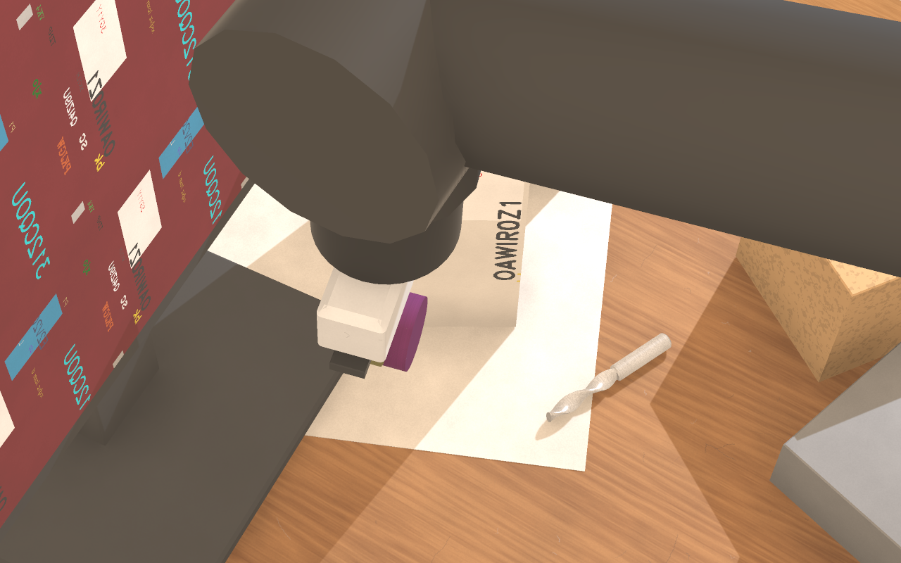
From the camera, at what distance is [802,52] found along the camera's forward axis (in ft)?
1.731

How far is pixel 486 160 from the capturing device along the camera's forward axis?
1.948ft

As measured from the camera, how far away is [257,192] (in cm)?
104.2

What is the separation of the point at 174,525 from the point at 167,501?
0.049 feet

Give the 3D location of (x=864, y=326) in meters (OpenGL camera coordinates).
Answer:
(0.226, -0.024, -0.939)

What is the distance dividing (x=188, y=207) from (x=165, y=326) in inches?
4.54

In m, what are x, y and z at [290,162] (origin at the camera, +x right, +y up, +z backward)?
(-0.058, 0.043, -0.624)

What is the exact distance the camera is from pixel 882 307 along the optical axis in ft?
3.050

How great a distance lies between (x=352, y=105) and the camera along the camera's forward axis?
0.576 m

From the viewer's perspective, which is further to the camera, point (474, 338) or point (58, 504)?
point (474, 338)

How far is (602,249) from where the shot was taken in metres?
1.024

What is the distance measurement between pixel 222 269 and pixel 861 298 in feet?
1.186

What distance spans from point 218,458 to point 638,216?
0.295m

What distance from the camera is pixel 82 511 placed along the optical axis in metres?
0.911

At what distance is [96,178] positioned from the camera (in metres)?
0.774

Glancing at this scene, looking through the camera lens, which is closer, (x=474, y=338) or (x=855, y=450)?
(x=855, y=450)

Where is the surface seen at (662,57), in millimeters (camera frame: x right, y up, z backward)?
(67, 71, -544)

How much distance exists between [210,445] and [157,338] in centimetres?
7.6

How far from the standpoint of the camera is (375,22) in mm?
573

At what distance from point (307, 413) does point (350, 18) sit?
41.0 cm
